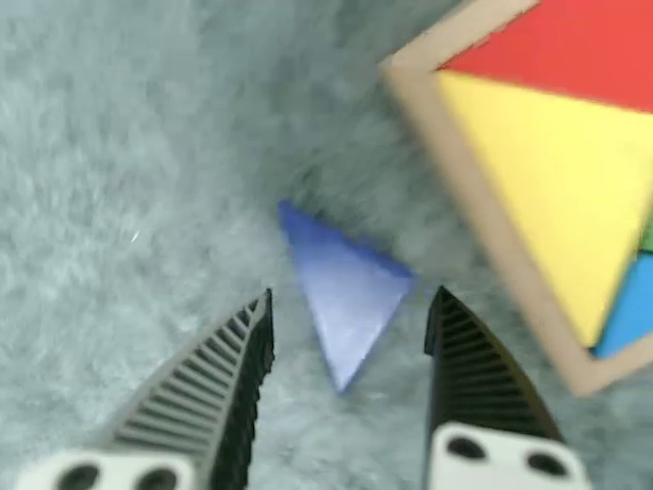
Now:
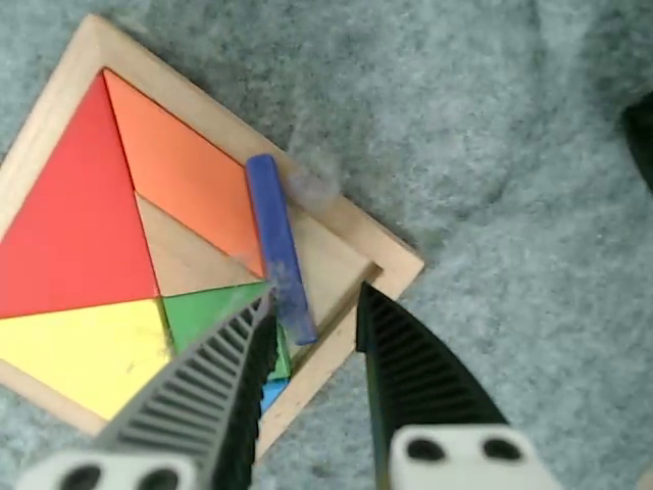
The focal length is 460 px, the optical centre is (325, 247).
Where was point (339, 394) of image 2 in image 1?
out of view
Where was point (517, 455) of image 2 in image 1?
on the gripper
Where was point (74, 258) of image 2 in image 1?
[622, 44]
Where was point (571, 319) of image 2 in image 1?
out of view
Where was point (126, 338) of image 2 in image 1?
[614, 162]
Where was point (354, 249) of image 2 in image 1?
out of view
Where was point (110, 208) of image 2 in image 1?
out of view
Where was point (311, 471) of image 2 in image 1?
out of view
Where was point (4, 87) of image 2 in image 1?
out of view
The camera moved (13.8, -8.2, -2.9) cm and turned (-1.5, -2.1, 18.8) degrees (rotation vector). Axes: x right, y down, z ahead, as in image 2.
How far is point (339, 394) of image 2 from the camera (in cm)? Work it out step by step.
In image 1: out of view, so can't triangulate
Depth: about 17.1 cm
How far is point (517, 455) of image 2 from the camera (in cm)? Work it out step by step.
In image 1: it moves with the camera, so can't triangulate
Depth: about 7.4 cm
